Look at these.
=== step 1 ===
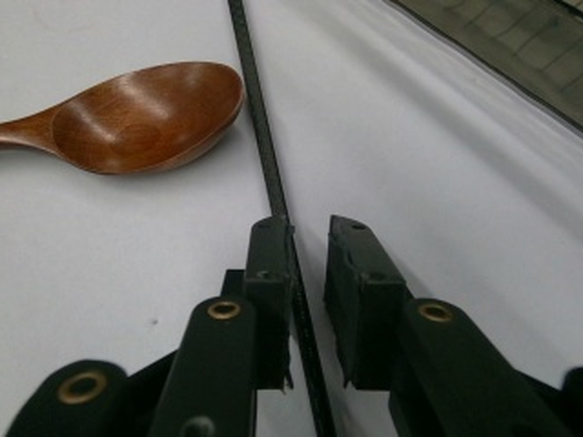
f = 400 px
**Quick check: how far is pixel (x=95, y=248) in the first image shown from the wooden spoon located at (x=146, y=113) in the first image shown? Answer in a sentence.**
The vector from pixel (x=95, y=248) in the first image shown to the wooden spoon located at (x=146, y=113) in the first image shown has a length of 46 millimetres.

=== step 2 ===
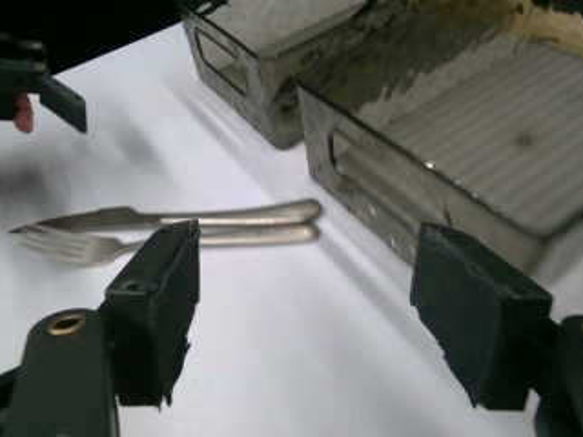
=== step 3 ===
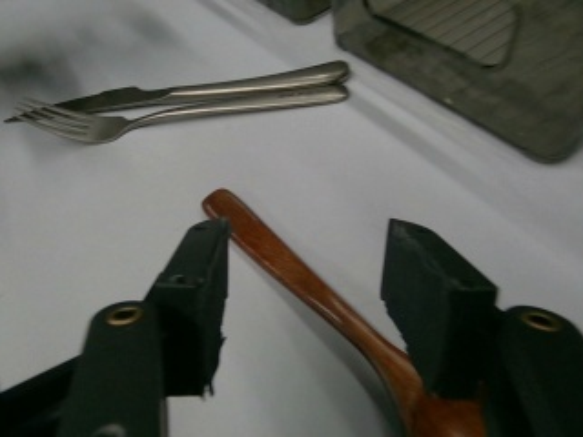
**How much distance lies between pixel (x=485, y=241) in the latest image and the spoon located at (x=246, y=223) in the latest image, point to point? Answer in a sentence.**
Taking depth into account, pixel (x=485, y=241) in the latest image and the spoon located at (x=246, y=223) in the latest image are 96 millimetres apart.

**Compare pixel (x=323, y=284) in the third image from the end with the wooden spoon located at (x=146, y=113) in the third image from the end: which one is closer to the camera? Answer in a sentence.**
Pixel (x=323, y=284) in the third image from the end and the wooden spoon located at (x=146, y=113) in the third image from the end differ in depth, and the closer of them is pixel (x=323, y=284) in the third image from the end.

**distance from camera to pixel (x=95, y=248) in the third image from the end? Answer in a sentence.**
Relative to the camera, pixel (x=95, y=248) in the third image from the end sits at a depth of 120 millimetres.

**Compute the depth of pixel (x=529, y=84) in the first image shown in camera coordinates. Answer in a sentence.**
The estimated depth of pixel (x=529, y=84) in the first image shown from the camera is 136 millimetres.

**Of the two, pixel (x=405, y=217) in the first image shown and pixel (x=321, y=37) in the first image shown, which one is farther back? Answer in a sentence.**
Of pixel (x=405, y=217) in the first image shown and pixel (x=321, y=37) in the first image shown, the one sitting further away is pixel (x=321, y=37) in the first image shown.

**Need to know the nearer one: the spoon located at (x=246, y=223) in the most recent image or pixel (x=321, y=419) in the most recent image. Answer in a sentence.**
Between the spoon located at (x=246, y=223) in the most recent image and pixel (x=321, y=419) in the most recent image, the one more in the foreground is pixel (x=321, y=419) in the most recent image.

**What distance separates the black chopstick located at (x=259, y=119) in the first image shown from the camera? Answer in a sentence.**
The black chopstick located at (x=259, y=119) in the first image shown sits 136 millimetres from the camera.

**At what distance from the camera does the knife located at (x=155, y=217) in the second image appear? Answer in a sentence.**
The knife located at (x=155, y=217) in the second image has a depth from the camera of 269 millimetres.

